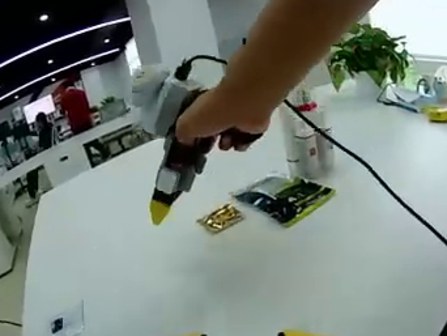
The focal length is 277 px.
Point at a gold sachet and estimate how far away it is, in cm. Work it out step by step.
Location: (222, 218)
Edges: (205, 229), (238, 209)
Span in the image = √((238 − 205)² + (229 − 209)²) = 39 px
Physical span ≈ 6.3 cm
Distance from the camera = focal length × physical span ÷ span in the image = 277 × 6.3 ÷ 39 = 44.7 cm
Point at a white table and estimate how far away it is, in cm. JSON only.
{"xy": [200, 283], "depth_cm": 31.9}
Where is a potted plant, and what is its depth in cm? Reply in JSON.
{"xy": [370, 52], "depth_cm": 86.3}
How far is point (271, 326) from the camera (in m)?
0.246
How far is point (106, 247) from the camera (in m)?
0.433
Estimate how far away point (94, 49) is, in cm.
479.3
